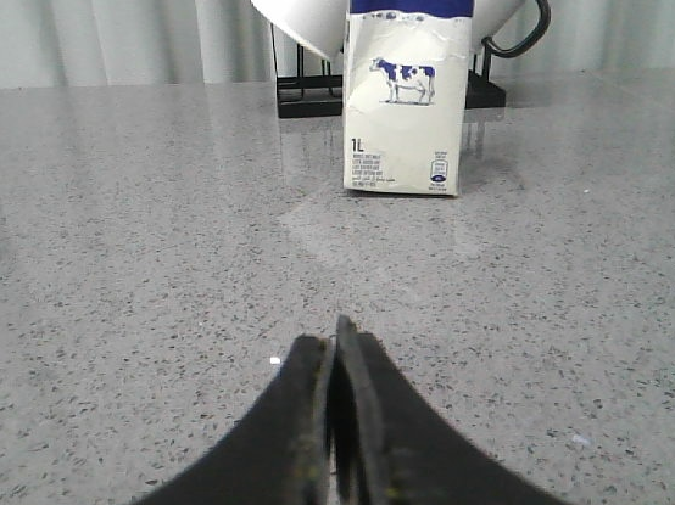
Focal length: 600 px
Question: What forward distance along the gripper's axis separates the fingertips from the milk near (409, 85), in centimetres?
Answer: 26.5 centimeters from the fingertips.

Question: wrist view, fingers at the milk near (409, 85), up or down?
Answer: Direction: up.

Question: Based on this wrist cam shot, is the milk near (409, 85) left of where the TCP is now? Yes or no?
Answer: no

